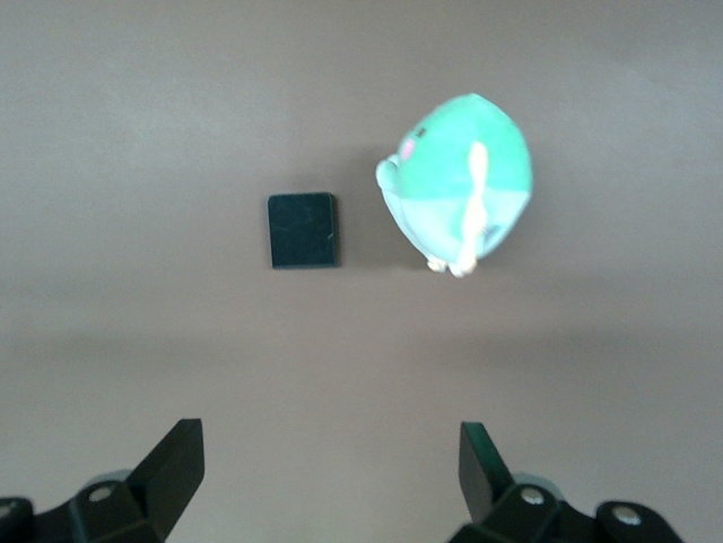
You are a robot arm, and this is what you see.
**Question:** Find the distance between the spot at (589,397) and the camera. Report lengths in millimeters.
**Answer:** About 524 mm.

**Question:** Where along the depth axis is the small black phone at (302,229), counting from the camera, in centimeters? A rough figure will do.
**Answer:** About 48 cm.

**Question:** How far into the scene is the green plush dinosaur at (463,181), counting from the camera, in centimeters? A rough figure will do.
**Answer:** About 31 cm.

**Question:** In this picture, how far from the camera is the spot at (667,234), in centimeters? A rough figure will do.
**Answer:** About 48 cm.

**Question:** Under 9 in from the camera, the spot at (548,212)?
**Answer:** Nope.

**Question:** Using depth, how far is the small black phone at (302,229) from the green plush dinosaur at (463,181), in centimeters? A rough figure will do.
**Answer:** About 22 cm.

